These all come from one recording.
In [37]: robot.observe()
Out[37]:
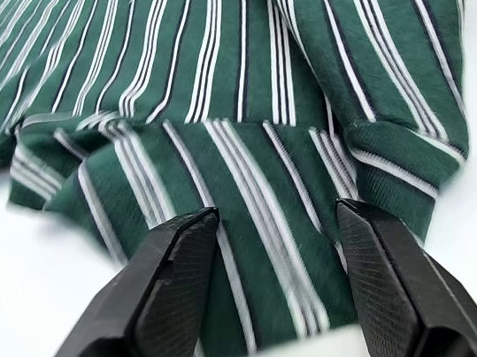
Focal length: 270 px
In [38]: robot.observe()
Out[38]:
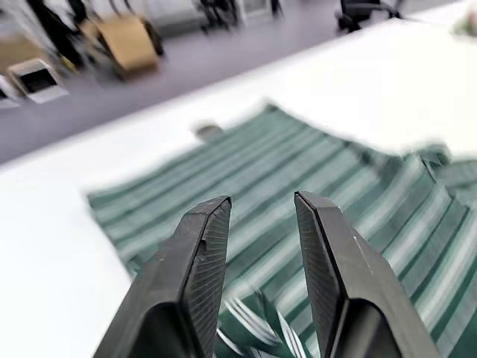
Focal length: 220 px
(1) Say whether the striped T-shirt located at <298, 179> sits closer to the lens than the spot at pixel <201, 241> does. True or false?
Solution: false
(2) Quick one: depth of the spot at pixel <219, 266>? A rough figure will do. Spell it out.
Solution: seventy-nine millimetres
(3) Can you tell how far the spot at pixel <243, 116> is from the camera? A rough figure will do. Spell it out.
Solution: four hundred seven millimetres
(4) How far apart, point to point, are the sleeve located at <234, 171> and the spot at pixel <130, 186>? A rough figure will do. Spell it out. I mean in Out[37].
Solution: forty-two millimetres
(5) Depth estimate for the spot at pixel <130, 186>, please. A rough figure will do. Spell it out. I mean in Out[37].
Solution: one hundred ten millimetres
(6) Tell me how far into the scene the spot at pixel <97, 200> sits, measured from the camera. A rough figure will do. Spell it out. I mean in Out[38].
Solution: three hundred six millimetres
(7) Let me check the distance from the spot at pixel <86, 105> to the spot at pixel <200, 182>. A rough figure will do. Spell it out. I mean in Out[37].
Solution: ninety-six millimetres
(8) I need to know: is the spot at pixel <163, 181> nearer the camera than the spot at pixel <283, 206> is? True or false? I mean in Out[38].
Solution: false
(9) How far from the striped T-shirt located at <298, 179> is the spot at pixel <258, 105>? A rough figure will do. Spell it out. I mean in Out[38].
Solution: two hundred eleven millimetres
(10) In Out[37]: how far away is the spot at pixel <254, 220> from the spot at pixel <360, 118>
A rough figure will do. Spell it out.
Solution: fifty-six millimetres
